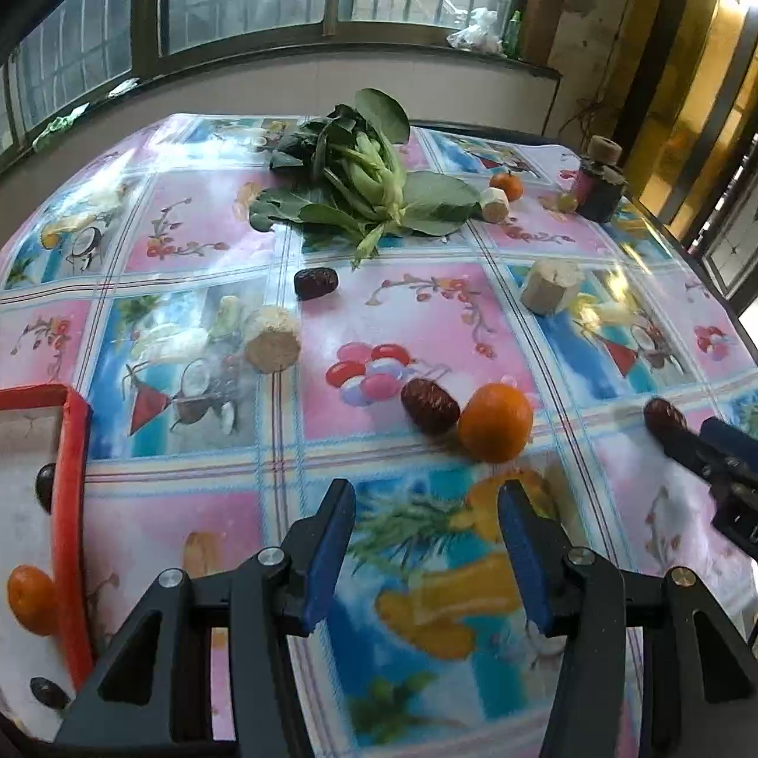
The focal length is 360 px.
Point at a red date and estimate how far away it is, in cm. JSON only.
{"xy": [429, 406], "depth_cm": 15.7}
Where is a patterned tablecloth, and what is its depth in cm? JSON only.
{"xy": [209, 233], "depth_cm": 21.6}
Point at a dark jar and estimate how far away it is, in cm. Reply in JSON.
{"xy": [599, 185], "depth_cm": 28.1}
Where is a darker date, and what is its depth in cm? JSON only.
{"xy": [315, 282], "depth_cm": 18.9}
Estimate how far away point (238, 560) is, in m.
0.122
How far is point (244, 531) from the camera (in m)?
0.129
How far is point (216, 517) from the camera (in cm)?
13.0
